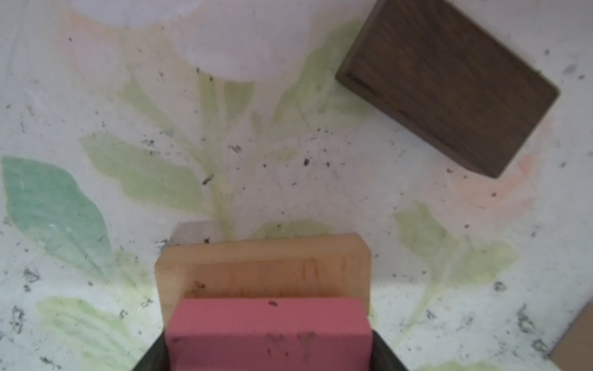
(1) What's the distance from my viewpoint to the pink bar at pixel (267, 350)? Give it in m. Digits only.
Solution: 0.084
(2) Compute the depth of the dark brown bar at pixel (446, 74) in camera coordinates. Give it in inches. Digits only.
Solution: 3.4
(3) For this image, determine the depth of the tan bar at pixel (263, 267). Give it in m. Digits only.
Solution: 0.097
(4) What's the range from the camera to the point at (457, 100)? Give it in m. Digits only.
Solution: 0.089
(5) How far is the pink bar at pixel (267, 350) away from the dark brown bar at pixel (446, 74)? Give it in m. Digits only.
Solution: 0.092
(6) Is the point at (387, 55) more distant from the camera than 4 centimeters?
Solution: yep
